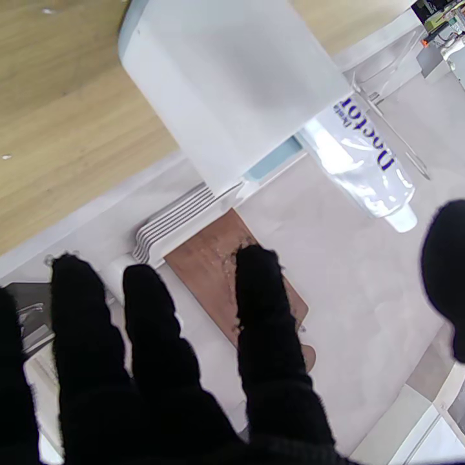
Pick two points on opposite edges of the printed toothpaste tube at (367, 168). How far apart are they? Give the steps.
Actual size ≈ 3.7 cm
Edge pixels: (343, 188), (391, 150)
Size in pixels = sqrt((391 - 343)^2 + (188 - 150)^2) = 61 px
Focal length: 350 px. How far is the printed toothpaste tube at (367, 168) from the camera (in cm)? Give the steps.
Distance = focal length * actual size / size in pixels = 350 * 3.7 / 61 = 21.2 cm
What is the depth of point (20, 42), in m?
0.170
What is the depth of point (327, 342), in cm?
65.6
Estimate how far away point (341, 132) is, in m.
0.209
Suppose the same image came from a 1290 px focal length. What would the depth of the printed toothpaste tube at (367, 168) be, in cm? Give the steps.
Distance = focal length * actual size / size in pixels = 1290 * 3.7 / 61 = 78.2 cm
